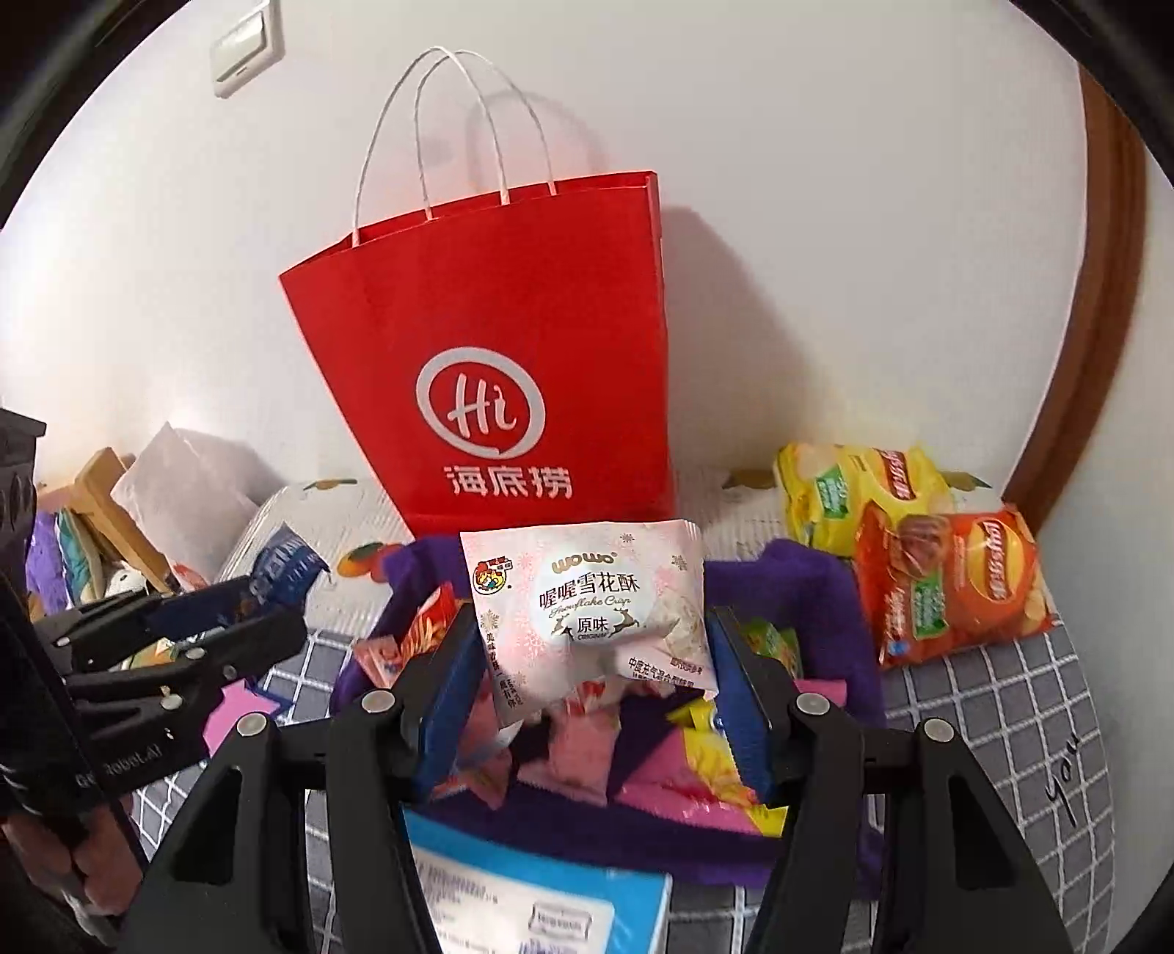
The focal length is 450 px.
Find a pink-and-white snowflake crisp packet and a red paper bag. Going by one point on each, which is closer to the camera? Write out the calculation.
Pink-and-white snowflake crisp packet: at (572, 604), depth ~ 10.0 cm
Red paper bag: at (491, 352), depth ~ 23.8 cm
Comparison: 10.0 < 23.8
Answer: pink-and-white snowflake crisp packet
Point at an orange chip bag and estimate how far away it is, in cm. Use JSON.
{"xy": [943, 581], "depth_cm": 24.4}
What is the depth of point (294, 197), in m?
0.263
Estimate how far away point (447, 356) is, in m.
0.241
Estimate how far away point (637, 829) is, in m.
0.209
